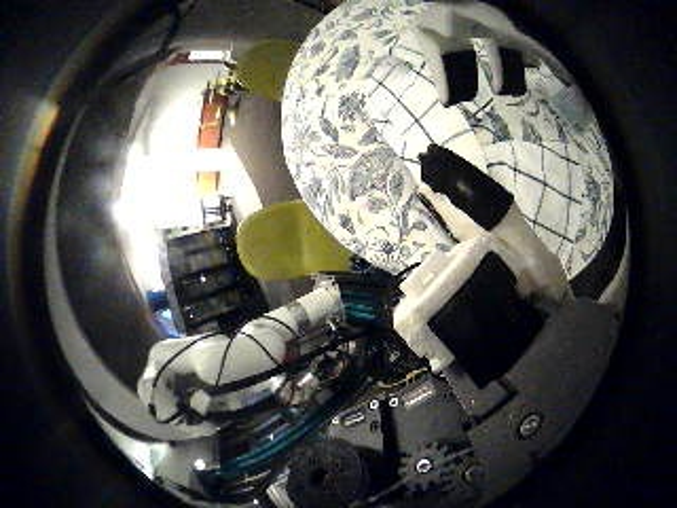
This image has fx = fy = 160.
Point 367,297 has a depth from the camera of 44.9 centimetres.
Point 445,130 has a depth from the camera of 13.9 centimetres.
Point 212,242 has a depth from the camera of 294.4 centimetres.
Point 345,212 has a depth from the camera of 35.2 centimetres.
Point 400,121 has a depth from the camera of 18.7 centimetres.
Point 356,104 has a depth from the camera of 26.1 centimetres.
